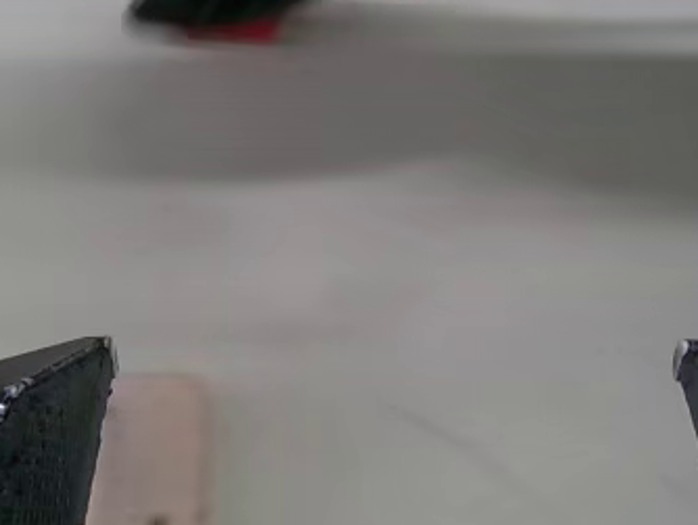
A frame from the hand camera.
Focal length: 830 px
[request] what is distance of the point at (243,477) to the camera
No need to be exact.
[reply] Approximately 16 cm.
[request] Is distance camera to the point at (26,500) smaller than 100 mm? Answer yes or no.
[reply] Yes.
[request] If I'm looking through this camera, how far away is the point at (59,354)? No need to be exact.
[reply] Its depth is about 9 cm.
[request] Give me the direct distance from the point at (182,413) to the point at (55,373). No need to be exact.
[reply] About 9 cm apart.
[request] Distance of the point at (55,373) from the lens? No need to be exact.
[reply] Approximately 8 cm.
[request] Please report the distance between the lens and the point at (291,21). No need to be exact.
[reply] Roughly 25 cm.
